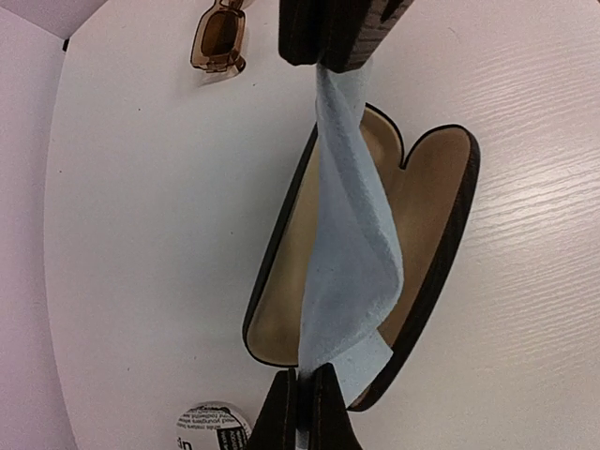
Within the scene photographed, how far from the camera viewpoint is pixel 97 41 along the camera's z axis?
39.8 centimetres

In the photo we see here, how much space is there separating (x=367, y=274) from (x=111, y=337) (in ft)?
1.009

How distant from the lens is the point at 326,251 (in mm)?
106

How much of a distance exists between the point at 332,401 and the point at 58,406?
500 mm

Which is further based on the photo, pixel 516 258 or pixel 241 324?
pixel 241 324

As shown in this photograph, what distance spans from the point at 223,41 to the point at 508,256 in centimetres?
27.1

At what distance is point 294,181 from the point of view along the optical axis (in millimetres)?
168

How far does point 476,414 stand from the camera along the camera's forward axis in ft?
0.494

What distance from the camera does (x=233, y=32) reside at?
0.245 meters

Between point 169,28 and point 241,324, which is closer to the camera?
point 241,324

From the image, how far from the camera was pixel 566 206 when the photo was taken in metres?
0.145

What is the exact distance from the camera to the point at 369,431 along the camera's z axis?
177 millimetres

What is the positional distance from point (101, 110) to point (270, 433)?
41.9cm

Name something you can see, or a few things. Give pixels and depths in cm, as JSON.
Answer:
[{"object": "open case", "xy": [441, 187], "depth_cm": 14.3}, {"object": "pale blue cloth", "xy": [352, 234], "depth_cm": 10.1}]

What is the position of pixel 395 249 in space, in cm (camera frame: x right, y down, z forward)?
(3.2, 0.9, 9.6)

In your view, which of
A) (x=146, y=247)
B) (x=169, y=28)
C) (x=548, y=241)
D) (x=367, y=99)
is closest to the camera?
(x=548, y=241)

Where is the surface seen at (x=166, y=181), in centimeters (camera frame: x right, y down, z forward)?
(-11.3, -3.5, 27.4)

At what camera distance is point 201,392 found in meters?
0.233
